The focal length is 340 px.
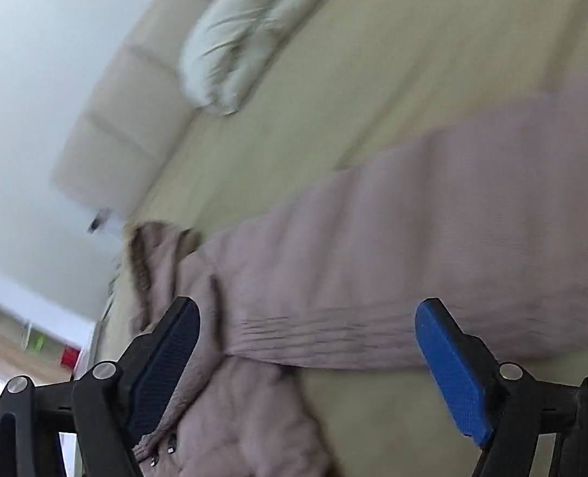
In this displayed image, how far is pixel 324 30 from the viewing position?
579mm

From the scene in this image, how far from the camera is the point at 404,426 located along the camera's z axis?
14.5cm

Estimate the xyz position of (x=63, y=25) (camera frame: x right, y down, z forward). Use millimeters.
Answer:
(-1273, -1117, 1221)

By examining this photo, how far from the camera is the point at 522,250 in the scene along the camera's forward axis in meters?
0.130

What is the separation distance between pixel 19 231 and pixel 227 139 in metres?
1.955

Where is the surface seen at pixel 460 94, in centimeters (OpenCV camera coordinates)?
(12.3, -10.6, 21.2)

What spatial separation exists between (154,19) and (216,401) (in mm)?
1688

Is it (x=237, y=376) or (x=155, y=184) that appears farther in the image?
(x=155, y=184)

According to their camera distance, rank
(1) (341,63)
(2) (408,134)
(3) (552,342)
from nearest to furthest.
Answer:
(3) (552,342) → (2) (408,134) → (1) (341,63)

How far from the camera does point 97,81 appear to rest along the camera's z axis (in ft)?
4.763

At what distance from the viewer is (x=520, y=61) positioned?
0.562 ft

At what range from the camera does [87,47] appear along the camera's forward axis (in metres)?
1.339

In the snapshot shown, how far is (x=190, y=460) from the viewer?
0.238 metres

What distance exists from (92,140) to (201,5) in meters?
0.896

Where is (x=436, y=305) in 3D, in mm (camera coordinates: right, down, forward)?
(48, 23, 106)

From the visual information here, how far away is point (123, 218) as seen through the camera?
174.2 centimetres

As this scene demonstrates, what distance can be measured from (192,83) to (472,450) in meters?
0.951

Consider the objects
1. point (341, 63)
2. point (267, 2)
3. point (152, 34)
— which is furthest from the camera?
point (152, 34)

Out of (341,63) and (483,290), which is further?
(341,63)

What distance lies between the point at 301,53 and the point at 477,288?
0.631 m

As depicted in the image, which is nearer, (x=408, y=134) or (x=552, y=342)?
(x=552, y=342)

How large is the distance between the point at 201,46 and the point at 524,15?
0.795 metres

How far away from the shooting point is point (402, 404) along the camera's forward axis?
0.501 feet
